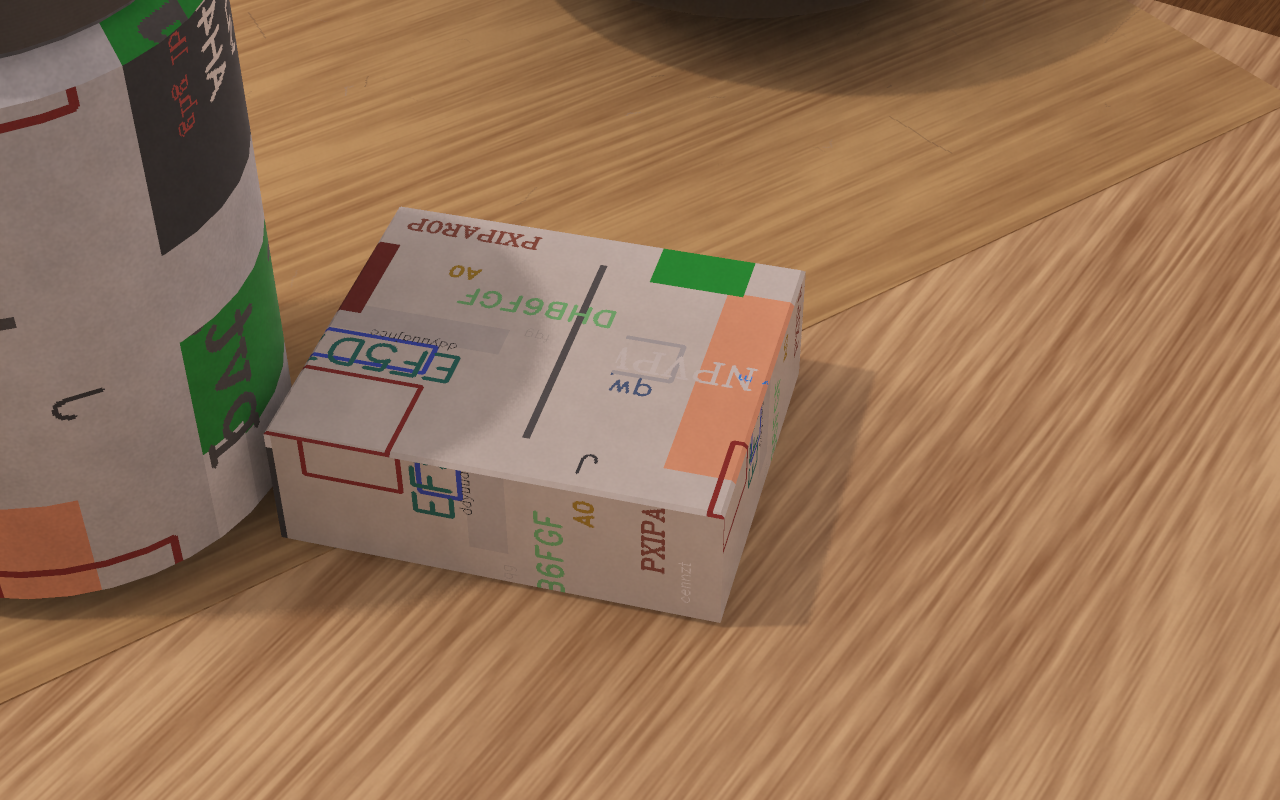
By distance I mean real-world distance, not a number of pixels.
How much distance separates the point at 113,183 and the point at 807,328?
17.1 cm

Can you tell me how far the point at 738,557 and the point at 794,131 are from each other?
5.96 inches

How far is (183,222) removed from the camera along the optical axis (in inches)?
13.28

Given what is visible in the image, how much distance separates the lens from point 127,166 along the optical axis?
321 millimetres

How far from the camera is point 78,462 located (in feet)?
1.15

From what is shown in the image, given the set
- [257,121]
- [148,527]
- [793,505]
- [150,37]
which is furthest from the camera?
[257,121]

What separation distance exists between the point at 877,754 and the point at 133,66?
0.17m

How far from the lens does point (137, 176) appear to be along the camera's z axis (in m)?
0.32

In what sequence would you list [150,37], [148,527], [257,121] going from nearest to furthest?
1. [150,37]
2. [148,527]
3. [257,121]

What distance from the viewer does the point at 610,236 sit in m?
0.46

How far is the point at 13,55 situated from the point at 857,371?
0.20 meters

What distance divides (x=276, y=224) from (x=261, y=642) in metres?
0.13

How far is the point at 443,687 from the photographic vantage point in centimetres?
36.2

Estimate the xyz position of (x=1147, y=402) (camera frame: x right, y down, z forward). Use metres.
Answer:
(0.108, 0.001, 0.420)

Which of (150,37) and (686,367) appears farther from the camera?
(686,367)

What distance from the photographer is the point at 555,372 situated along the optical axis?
1.255 feet

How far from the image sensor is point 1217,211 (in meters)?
0.47

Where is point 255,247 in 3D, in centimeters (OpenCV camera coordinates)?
(-7.1, -2.8, 36.6)

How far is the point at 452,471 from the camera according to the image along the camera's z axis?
364 millimetres

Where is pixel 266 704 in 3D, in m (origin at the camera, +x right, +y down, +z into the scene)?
(-0.068, 0.055, 0.360)

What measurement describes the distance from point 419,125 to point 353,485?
0.494 ft

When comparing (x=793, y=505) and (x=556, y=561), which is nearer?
(x=556, y=561)
